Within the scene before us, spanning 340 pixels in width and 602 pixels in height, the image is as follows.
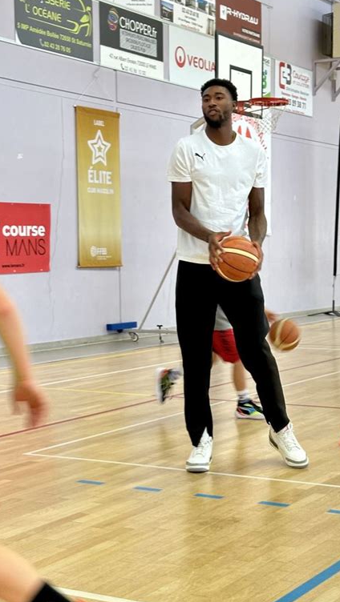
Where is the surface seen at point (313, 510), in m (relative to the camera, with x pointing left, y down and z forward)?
(-0.56, 0.81, 3.57)

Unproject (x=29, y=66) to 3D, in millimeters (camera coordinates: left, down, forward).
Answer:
(1480, -2467, 9646)

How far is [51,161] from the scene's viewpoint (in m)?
10.0

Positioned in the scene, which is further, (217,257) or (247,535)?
(217,257)

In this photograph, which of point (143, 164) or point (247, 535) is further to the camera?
point (143, 164)

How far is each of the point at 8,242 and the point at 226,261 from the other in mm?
5856

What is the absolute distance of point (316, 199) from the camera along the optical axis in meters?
15.8

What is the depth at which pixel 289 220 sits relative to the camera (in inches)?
587

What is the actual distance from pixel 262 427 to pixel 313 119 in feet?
36.3

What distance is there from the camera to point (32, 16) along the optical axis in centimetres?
963

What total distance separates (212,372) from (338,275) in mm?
8784

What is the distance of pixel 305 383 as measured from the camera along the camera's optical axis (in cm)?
716

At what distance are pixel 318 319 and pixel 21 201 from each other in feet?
20.2

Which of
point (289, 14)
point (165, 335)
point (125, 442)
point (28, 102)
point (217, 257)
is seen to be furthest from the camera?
point (289, 14)

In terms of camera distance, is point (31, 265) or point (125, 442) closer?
point (125, 442)

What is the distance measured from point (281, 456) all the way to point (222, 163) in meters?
1.49

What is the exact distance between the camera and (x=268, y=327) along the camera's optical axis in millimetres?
4198

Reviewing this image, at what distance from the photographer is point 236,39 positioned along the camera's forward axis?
1026cm

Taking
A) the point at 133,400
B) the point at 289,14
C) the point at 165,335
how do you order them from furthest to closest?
the point at 289,14
the point at 165,335
the point at 133,400

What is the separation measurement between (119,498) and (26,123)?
655 cm

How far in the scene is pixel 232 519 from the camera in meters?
3.47

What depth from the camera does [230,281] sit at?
4041 millimetres

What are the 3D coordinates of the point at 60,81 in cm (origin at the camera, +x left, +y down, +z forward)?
(120, -242, 1009)
